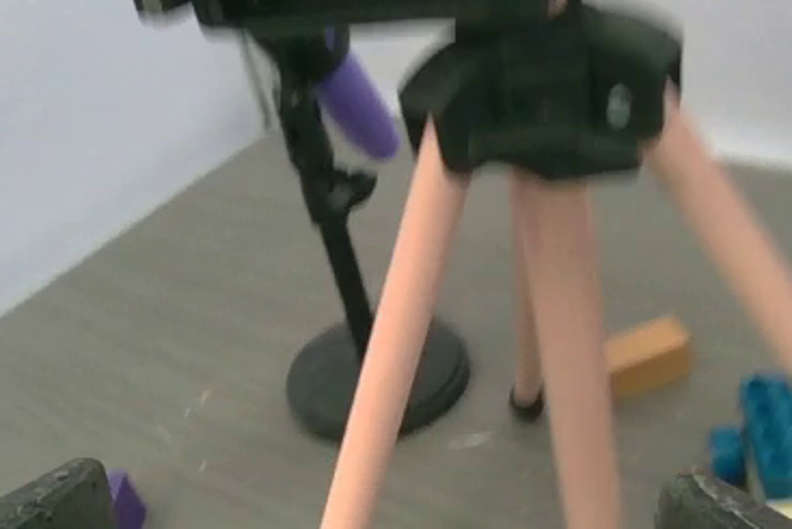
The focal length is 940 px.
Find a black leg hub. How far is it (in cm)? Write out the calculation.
Position in the image: (544, 87)
Endpoints: (404, 89), (670, 89)
Apparent size = 670 - 404 = 266 px
Actual size: about 5.8 cm
Distance from the camera = focal length * actual size / apparent size = 940 * 5.8 / 266 = 20.5 cm
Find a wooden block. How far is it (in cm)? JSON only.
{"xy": [646, 359], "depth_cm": 50.9}
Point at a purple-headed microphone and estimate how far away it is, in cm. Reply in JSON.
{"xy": [361, 104], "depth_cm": 50.9}
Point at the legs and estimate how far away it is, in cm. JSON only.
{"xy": [361, 497], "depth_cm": 25.3}
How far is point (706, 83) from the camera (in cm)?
69.7
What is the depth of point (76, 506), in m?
0.13
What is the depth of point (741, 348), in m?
0.53
